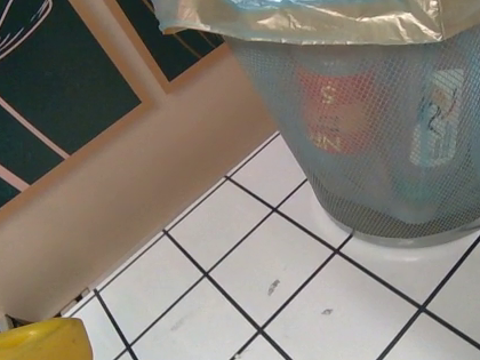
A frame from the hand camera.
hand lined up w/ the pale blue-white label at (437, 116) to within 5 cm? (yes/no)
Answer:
no
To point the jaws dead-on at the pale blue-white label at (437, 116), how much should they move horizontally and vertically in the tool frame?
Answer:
8.9 cm to the right, 2.8 cm down
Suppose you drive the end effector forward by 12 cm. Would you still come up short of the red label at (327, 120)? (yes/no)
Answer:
yes
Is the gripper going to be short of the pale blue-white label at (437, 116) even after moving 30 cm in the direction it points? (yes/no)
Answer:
no
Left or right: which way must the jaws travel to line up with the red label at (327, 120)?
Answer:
right
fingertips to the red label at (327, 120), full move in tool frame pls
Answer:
1.7 cm to the right, 3.5 cm down, 22.8 cm forward
